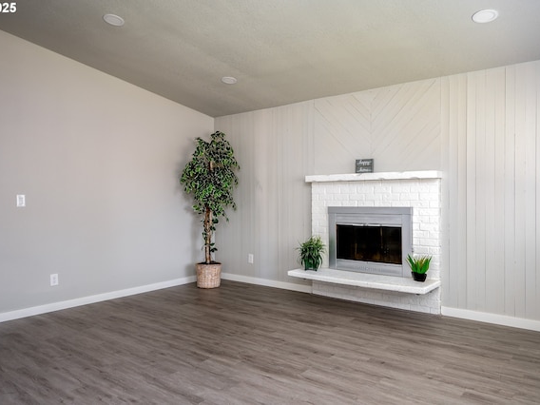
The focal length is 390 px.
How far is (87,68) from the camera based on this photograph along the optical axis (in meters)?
4.34

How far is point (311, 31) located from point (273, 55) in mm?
587

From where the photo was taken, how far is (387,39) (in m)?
3.15

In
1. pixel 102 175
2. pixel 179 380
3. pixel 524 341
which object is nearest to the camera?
pixel 179 380

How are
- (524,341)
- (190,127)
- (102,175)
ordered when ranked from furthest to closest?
1. (190,127)
2. (102,175)
3. (524,341)

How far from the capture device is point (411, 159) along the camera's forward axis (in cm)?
394

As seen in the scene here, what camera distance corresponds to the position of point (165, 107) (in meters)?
5.16

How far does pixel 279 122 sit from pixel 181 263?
92.8 inches

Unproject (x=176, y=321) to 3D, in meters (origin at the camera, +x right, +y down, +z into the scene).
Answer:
(-0.87, 1.11, 3.60)

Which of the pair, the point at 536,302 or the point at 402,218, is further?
the point at 402,218

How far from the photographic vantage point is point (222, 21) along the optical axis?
3.19 meters

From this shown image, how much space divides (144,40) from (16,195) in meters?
1.95

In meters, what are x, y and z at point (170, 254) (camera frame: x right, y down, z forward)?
(-1.34, 0.70, 5.22)

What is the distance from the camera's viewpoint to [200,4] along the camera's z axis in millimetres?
2992

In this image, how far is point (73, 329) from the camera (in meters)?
3.40

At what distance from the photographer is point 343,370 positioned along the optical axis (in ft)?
8.24

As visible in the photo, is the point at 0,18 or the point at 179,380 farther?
the point at 0,18

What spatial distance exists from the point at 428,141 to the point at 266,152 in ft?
7.01

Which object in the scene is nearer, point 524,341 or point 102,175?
point 524,341

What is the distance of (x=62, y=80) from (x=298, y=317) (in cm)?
348

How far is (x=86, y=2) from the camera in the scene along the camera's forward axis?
310 cm

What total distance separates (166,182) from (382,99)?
2.92 meters

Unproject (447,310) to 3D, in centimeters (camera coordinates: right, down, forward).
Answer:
(172, 105, 370)
